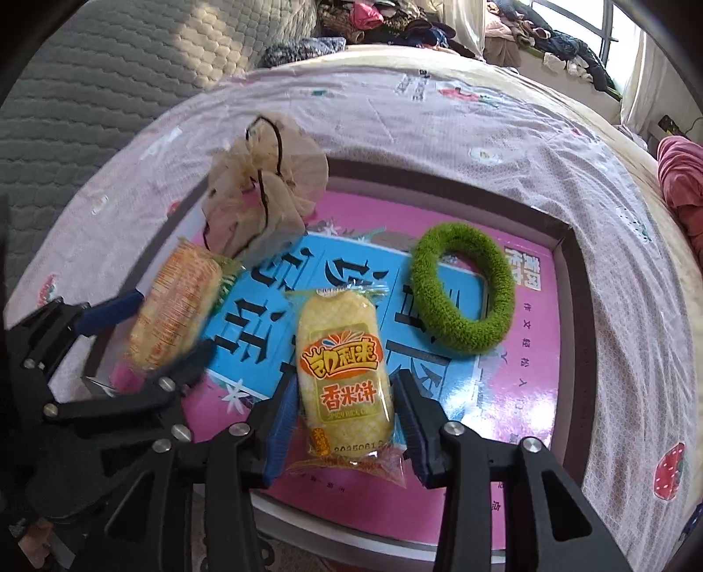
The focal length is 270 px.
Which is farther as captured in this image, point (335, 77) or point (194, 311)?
point (335, 77)

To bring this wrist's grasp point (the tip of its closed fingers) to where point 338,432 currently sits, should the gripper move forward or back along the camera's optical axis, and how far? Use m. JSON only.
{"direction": "back", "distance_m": 0.028}

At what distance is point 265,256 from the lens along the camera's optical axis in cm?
16.9

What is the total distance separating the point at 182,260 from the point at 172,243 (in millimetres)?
57

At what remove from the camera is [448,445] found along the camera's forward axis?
0.068 m

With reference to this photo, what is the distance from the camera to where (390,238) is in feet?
0.584

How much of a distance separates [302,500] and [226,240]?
164mm

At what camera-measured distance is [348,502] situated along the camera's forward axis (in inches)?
4.21

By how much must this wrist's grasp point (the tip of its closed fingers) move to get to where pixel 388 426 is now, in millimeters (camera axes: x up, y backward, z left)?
(-12, 26, -15)

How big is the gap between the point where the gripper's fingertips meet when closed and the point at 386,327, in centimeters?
3.8

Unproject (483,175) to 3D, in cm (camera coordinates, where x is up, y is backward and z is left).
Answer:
(12.1, -20.4, -12.3)

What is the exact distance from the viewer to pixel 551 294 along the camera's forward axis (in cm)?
14.9

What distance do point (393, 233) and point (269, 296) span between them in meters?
0.094

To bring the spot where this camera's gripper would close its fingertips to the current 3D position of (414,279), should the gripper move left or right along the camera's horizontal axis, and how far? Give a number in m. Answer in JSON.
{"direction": "right", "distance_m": 0.035}

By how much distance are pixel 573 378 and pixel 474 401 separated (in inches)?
2.64

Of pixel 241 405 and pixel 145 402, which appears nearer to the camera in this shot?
pixel 145 402

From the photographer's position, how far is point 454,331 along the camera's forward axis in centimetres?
12.5

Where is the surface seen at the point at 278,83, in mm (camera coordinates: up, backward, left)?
(445, -384, 140)

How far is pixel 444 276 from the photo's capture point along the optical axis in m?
0.161

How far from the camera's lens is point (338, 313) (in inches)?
4.78

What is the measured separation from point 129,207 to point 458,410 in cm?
38.8

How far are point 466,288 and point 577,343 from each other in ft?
0.274

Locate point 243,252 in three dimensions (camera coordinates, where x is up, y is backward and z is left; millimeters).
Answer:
(36, -165, 69)

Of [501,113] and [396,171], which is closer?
[396,171]

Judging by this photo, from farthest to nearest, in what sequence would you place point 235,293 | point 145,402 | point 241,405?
point 235,293
point 241,405
point 145,402

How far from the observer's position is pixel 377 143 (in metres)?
0.232

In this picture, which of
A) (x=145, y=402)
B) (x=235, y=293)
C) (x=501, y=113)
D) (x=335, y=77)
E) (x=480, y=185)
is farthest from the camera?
(x=335, y=77)
